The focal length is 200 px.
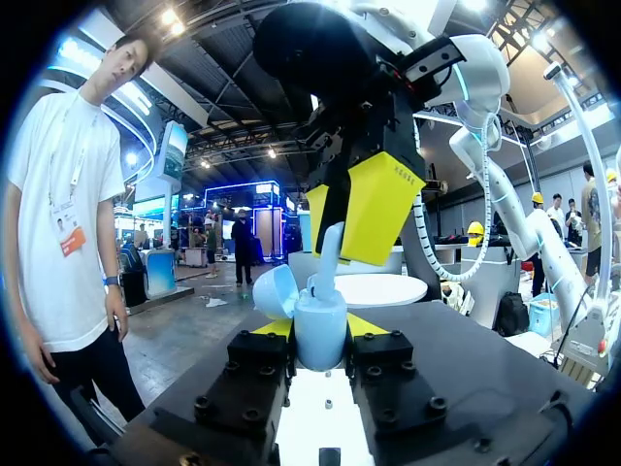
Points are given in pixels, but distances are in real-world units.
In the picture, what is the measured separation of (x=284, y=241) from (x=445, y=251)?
399.2 cm

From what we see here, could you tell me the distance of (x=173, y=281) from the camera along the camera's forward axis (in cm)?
253.4

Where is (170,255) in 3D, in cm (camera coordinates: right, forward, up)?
(-228.9, 251.3, -27.6)

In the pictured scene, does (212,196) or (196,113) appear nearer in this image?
(196,113)

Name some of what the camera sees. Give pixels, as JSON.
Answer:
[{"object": "pale earbud", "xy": [330, 249]}, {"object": "lid", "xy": [274, 289]}]

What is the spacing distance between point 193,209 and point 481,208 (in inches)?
324.66

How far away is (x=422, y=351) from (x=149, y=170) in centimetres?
453.9

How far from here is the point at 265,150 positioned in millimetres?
5643

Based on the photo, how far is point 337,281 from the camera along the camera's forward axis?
1.247 meters

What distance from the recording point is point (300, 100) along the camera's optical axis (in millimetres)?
4232

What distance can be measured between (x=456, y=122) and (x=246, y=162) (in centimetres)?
577.1

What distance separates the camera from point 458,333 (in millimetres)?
379

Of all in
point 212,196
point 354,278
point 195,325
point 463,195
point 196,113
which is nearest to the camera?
point 354,278

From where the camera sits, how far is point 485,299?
1.431 meters

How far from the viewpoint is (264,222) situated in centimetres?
537.1

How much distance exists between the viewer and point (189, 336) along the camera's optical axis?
148.6cm

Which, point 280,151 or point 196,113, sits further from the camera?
point 280,151

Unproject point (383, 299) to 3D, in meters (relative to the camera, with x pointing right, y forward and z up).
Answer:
(0.272, 0.815, -0.263)
